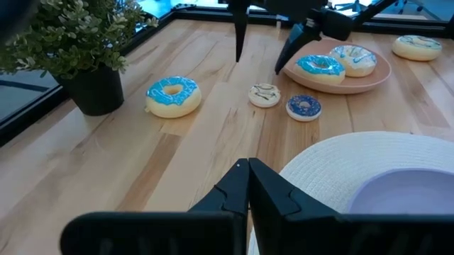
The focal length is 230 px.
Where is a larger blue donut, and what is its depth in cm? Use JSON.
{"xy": [172, 95], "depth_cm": 32.4}
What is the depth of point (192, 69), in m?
0.442
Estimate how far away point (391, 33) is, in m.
0.562
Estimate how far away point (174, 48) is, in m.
0.518
